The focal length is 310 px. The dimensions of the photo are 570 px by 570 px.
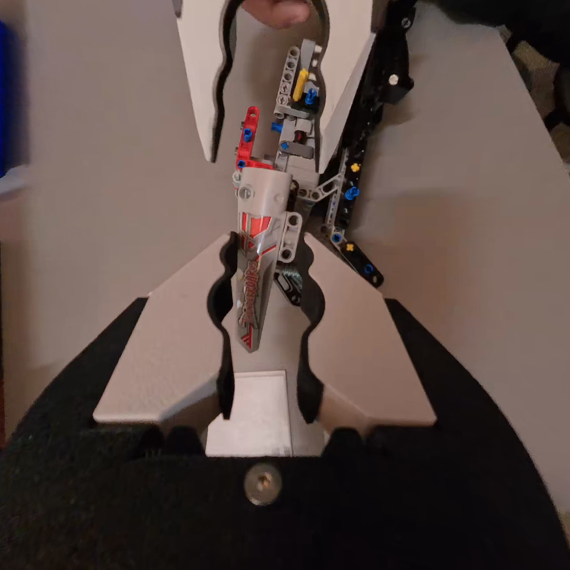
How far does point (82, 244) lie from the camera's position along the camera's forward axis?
24.8cm

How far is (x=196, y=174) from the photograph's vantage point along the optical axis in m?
0.245

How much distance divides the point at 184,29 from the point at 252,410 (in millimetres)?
218

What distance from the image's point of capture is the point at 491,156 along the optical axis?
219 millimetres

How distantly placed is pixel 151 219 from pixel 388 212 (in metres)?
0.182

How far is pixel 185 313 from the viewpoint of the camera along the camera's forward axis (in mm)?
89

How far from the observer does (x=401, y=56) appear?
17.2 cm

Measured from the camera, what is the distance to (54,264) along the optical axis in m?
0.248

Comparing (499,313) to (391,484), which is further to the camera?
(499,313)

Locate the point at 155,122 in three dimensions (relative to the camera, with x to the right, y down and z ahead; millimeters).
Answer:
(-113, -141, 256)

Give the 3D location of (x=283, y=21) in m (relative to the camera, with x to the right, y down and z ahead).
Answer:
(-0.002, -0.159, 0.180)

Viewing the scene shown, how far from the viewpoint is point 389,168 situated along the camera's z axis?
226 millimetres

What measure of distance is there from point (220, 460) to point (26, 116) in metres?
0.376

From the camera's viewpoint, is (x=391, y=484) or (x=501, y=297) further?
(x=501, y=297)

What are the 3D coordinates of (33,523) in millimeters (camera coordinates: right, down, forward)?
(-39, 37, 48)

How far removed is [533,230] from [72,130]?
37.2 cm

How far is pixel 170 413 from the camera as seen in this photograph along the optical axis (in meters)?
0.064

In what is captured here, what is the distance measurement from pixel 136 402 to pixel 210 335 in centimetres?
2.3

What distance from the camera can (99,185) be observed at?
0.254 m

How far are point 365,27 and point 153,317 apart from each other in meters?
0.150
